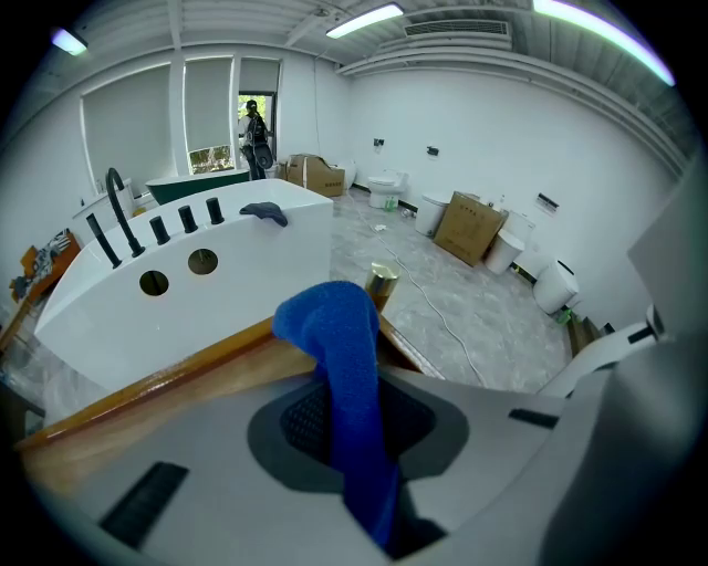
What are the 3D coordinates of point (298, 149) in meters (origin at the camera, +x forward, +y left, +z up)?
(2.801, 1.126, 2.775)

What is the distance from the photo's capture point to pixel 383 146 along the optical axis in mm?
2680

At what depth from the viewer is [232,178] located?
152.6 cm

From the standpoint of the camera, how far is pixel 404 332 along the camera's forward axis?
96.8cm

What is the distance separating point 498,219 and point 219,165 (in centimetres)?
441.9

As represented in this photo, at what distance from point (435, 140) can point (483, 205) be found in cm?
160.8

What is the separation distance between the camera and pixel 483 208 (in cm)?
140.8

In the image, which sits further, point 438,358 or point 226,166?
point 226,166

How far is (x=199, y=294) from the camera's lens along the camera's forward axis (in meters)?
0.528

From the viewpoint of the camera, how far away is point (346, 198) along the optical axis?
279.9cm

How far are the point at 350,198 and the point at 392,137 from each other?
1.457 m

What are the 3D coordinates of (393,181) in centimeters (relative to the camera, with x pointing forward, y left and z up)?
(240.2, -64.0, 165.3)

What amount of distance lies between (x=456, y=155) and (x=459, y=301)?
231.8 cm

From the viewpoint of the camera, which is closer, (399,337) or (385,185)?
(399,337)

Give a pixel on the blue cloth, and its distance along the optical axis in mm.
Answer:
(334, 333), 87 mm

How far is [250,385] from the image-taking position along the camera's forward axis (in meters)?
0.104

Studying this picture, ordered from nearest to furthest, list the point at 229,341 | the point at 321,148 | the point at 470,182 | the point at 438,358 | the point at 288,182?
the point at 229,341
the point at 438,358
the point at 288,182
the point at 470,182
the point at 321,148

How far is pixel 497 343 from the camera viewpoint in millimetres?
963
